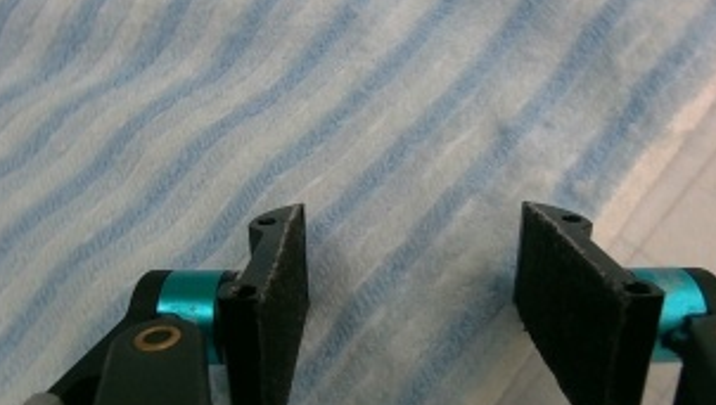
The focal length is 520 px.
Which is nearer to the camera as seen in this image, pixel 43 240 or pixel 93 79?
pixel 43 240

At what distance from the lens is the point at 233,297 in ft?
0.220

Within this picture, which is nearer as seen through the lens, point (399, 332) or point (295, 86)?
point (399, 332)

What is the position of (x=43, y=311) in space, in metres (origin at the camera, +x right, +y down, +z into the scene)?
(-0.069, 0.024, 0.112)

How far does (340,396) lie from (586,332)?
0.050 m

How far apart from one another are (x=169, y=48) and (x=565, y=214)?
4.65 inches

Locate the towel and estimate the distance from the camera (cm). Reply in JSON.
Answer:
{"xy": [214, 86], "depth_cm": 14.1}

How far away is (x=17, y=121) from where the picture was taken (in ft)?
0.456

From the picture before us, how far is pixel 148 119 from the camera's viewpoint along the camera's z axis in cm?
13.7

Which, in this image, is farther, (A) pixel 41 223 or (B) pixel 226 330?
(A) pixel 41 223

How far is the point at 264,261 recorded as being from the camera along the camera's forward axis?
75mm

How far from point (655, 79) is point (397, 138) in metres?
0.070

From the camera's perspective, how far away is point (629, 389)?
0.065m

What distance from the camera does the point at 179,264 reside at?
4.57 inches

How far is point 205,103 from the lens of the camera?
0.139 m

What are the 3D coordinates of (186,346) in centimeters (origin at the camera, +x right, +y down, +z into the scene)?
(-2.1, 1.8, 6.3)

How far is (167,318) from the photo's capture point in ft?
0.225

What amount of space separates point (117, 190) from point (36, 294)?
30 millimetres
